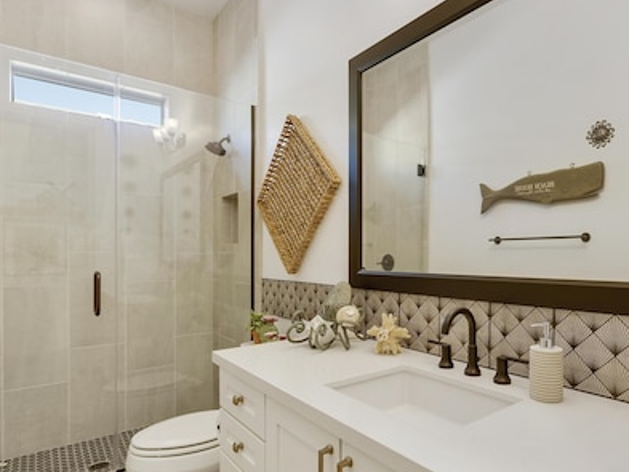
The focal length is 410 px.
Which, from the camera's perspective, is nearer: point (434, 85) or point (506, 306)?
point (506, 306)

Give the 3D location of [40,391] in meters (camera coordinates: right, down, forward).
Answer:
(-1.43, 0.85, 2.51)

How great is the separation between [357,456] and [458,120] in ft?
3.41

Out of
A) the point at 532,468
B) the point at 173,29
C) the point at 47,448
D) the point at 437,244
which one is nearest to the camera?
the point at 532,468

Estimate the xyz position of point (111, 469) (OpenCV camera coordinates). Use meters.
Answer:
(-0.97, 1.16, 2.21)

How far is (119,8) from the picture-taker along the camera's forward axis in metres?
3.04

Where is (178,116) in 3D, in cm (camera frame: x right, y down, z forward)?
(-78, -72, 270)

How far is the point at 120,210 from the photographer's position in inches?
102

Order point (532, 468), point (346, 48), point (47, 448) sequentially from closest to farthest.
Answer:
point (532, 468) → point (346, 48) → point (47, 448)

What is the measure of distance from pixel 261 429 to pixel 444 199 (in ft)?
2.98

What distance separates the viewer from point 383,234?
1.60 metres

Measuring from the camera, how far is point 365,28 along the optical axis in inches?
67.3

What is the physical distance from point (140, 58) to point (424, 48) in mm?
2326

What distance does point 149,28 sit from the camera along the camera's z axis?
10.3 feet

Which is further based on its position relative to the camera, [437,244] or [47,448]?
[47,448]

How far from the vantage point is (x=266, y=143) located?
8.37ft

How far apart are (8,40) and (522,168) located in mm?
2954

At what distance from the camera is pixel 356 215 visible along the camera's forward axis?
66.4 inches

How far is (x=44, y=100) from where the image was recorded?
2558mm

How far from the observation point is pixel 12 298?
250 centimetres

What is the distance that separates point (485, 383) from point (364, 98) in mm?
1206

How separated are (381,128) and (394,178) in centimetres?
22

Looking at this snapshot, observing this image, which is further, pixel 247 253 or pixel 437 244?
pixel 247 253
